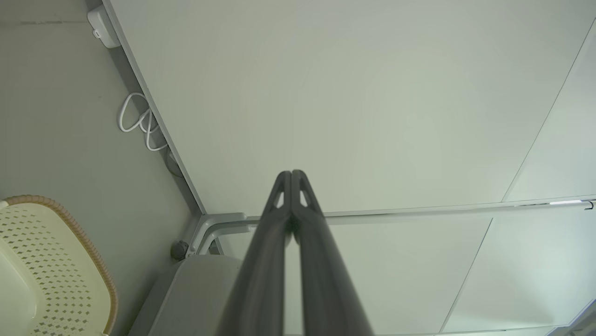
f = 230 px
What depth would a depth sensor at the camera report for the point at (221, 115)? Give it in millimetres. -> Maybe 685 mm.
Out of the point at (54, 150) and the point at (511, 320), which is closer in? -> The point at (54, 150), I think.
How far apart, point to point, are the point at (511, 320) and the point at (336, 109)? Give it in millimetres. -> That's roughly 1752 mm.
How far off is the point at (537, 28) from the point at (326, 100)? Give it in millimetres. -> About 541 mm apart.
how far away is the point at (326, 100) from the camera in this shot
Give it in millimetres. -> That's 649 mm.
